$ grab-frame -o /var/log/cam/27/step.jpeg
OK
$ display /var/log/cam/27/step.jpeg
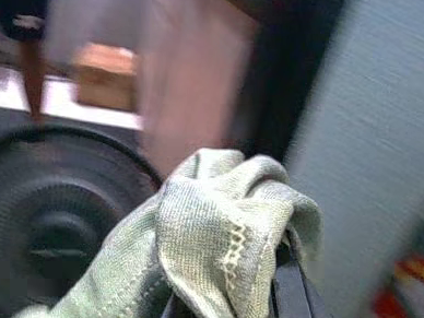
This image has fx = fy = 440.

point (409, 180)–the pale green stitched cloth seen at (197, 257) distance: 370 millimeters
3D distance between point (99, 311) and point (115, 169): 451 millimeters
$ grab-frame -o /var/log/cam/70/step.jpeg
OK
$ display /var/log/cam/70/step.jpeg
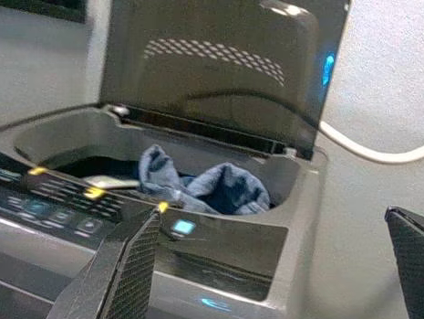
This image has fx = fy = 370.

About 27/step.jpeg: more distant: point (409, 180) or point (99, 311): point (409, 180)
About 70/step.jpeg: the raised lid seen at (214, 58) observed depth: 669 millimeters
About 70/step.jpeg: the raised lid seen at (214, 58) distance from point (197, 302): 486 millimeters
